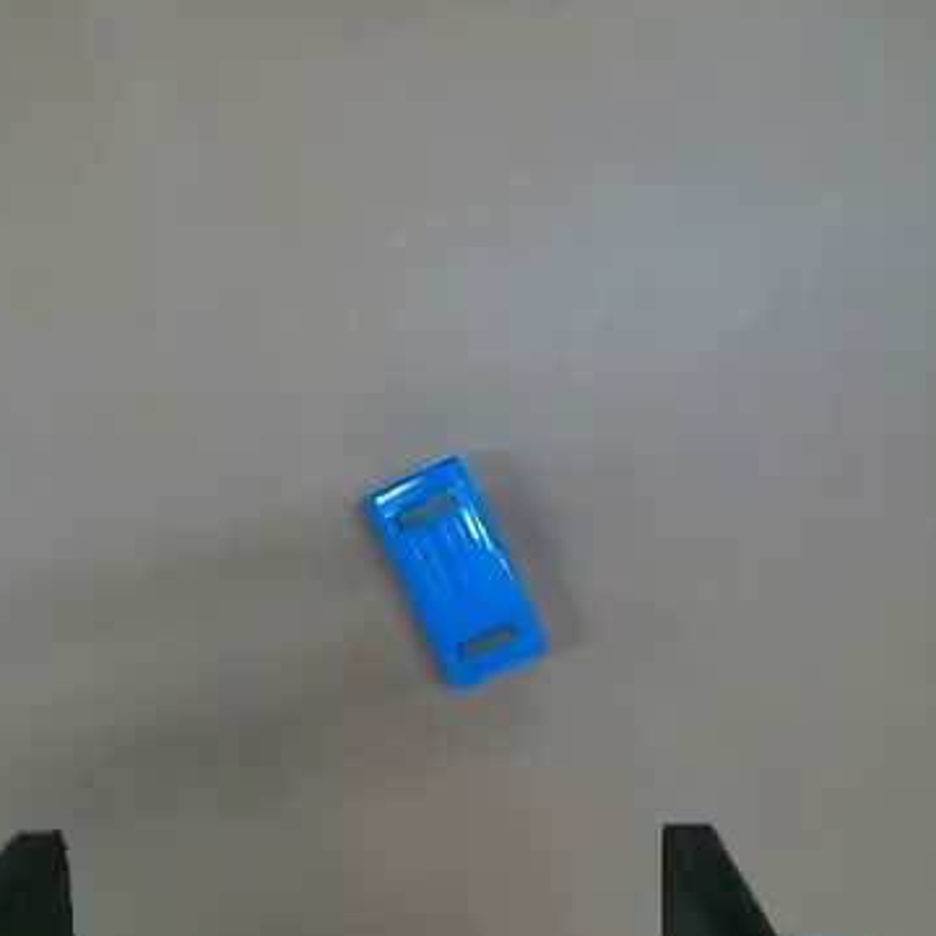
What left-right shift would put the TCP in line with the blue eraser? Right: 8 millimeters.
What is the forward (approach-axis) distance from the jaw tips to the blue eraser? About 336 millimeters.
